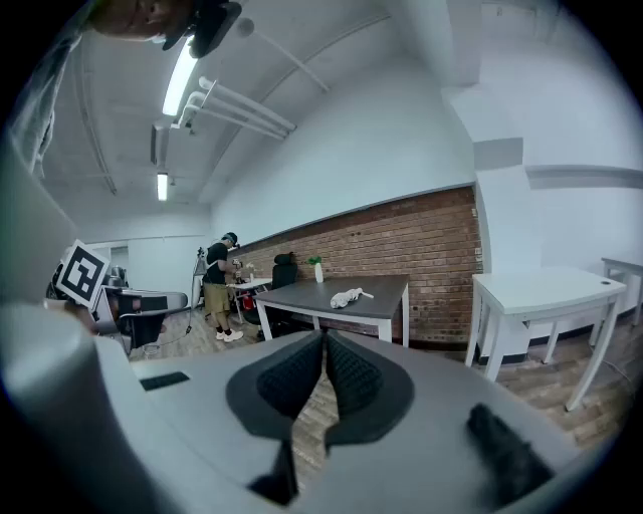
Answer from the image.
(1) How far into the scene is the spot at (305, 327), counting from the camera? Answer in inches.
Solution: Around 82.6 in.
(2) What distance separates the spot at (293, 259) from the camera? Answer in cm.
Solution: The spot at (293, 259) sits about 211.4 cm away.
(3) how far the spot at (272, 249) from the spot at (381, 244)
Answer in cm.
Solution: Just about 170.7 cm.
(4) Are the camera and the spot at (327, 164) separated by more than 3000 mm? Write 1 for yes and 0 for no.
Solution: 0
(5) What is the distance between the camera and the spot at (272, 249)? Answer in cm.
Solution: About 239.4 cm from the camera.
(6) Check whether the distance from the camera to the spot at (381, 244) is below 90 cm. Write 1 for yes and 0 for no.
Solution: 0
